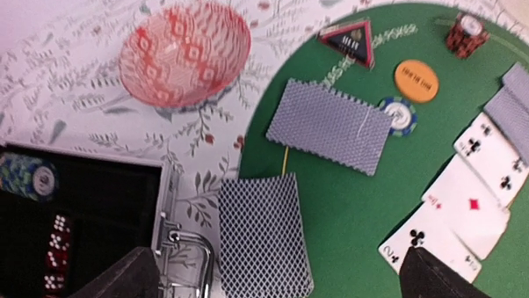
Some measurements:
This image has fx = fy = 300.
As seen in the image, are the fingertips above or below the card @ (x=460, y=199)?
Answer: below
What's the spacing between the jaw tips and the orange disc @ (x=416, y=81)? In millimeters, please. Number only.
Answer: 250
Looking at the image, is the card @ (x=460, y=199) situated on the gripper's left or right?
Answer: right
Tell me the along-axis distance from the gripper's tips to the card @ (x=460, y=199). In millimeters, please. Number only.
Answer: 111
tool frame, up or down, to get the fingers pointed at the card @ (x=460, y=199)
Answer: down
